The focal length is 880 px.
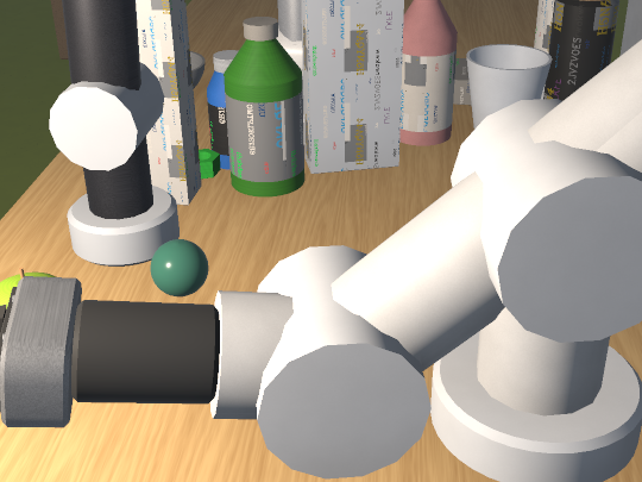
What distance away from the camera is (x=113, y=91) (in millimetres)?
639

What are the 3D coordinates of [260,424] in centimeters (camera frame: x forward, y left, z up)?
(47.2, 3.2, -9.8)

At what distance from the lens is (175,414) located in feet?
1.795

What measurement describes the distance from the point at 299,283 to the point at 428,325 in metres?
0.085

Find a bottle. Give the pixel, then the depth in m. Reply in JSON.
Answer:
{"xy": [427, 68], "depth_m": 0.864}

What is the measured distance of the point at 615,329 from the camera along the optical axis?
1.455ft

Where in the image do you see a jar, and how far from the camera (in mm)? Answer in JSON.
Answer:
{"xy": [581, 31], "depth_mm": 879}

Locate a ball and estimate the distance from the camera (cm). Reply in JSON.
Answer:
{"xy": [178, 268], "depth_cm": 63.7}

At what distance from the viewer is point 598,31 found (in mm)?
878

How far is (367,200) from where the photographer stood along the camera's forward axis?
79.8cm

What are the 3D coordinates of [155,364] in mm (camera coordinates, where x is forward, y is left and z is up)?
(470, 88, -66)

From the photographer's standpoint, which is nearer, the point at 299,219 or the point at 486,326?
the point at 486,326

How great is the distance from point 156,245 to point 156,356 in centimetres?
24.5

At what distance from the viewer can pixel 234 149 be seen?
79.8 centimetres

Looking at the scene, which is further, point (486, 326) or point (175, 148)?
point (175, 148)

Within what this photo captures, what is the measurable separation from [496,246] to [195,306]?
17.3 centimetres

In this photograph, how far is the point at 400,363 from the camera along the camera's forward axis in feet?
1.511

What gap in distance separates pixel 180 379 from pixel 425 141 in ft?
1.631

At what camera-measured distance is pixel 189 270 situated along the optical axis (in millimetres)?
639
